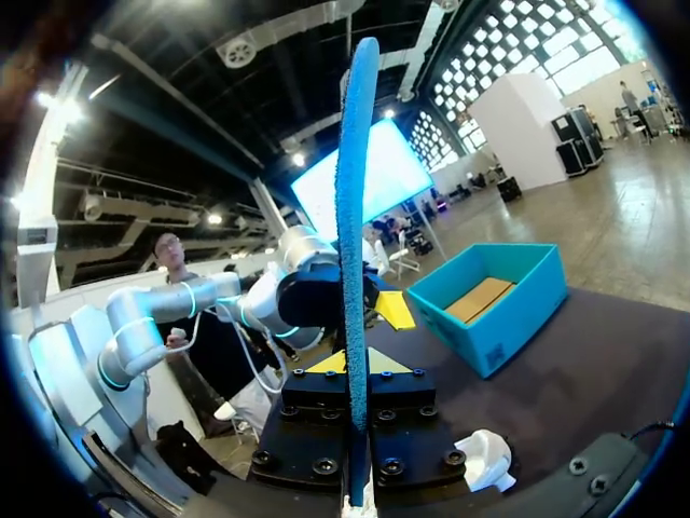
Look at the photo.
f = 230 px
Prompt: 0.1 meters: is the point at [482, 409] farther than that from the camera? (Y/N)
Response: Y

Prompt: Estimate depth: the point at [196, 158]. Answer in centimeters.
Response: That's 410.3 centimeters.

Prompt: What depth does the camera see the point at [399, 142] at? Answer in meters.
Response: Approximately 1.507 meters.

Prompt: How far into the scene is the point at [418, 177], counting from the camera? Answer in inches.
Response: Looks like 60.9 inches.

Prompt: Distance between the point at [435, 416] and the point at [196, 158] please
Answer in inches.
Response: Around 250.8 inches.

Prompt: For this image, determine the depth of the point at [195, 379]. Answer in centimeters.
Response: Its depth is about 195.6 centimeters.

